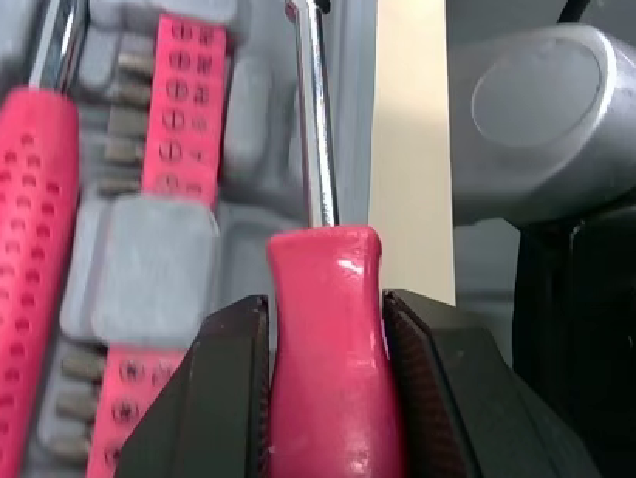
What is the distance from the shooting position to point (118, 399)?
0.11 meters

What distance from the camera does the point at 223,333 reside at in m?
0.08

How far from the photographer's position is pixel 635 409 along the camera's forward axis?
0.20m

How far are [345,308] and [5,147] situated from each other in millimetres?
79

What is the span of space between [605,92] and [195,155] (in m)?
0.20

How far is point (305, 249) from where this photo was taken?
9.2 centimetres

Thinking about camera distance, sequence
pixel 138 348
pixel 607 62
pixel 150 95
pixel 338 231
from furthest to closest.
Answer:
pixel 607 62 → pixel 150 95 → pixel 138 348 → pixel 338 231

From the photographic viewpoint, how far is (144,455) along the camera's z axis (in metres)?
0.06

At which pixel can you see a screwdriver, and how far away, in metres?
(330, 402), 0.079 metres

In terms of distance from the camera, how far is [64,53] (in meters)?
0.14

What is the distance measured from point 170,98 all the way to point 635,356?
170 mm

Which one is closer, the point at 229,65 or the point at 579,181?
the point at 229,65

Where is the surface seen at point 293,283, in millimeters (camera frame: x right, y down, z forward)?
(-4, 7, 90)

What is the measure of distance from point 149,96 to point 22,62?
2.8 centimetres

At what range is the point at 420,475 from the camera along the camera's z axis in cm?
7.5

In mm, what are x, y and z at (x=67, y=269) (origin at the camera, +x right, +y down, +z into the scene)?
(-51, 6, 121)

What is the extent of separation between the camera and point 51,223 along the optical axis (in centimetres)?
11.8

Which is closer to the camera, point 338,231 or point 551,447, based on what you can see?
point 551,447
